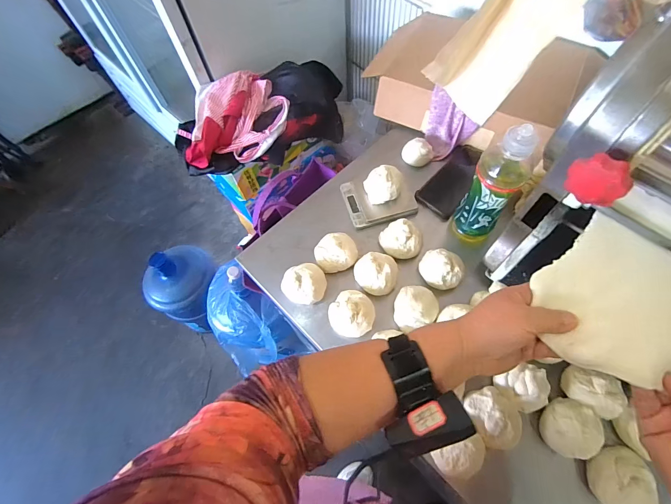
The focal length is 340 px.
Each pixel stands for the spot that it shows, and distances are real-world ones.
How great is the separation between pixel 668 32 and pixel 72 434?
74.49 inches

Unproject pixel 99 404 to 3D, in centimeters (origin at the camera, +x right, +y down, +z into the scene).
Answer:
(-93.1, 60.2, 132.5)

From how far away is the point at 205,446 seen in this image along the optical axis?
22.2 centimetres

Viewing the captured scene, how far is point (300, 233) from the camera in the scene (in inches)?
25.14

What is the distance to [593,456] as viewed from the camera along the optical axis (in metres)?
0.430

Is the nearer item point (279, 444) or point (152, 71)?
point (279, 444)

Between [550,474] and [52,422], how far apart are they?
1.684 m

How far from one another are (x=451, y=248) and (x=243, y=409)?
0.489 meters

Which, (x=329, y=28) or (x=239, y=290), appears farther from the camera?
(x=329, y=28)

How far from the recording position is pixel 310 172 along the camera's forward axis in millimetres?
869

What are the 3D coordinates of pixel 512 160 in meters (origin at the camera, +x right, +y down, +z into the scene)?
(0.237, -0.122, 0.451)

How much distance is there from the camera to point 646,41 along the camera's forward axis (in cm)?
28.7

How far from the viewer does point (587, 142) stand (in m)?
0.290

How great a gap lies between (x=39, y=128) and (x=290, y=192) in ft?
6.803

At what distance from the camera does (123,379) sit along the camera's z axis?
1.355 metres

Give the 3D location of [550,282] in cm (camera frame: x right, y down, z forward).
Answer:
(21.0, 3.0, 32.8)

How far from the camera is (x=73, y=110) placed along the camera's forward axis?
2.127 metres

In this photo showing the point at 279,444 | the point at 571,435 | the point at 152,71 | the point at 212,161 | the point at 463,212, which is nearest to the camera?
the point at 279,444

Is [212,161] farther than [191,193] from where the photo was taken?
No

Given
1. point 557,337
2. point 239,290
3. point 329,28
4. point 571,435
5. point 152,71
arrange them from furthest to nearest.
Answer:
1. point 152,71
2. point 329,28
3. point 239,290
4. point 571,435
5. point 557,337

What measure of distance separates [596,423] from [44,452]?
1.784m

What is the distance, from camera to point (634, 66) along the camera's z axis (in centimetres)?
26.9

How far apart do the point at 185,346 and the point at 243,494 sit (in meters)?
1.321
